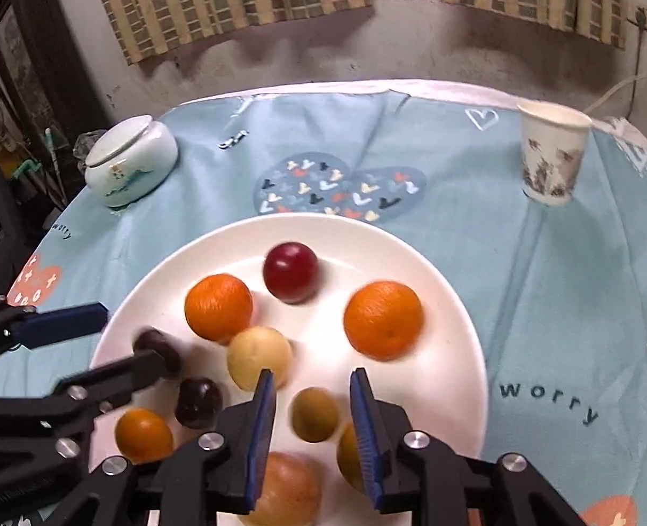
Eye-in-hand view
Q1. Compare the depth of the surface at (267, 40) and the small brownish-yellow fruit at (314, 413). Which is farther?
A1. surface at (267, 40)

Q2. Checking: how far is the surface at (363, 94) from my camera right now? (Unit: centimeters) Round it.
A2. 42

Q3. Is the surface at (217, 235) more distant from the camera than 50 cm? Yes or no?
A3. no

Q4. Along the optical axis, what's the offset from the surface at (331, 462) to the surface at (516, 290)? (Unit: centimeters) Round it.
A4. 5

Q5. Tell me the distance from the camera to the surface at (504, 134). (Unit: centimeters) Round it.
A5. 31

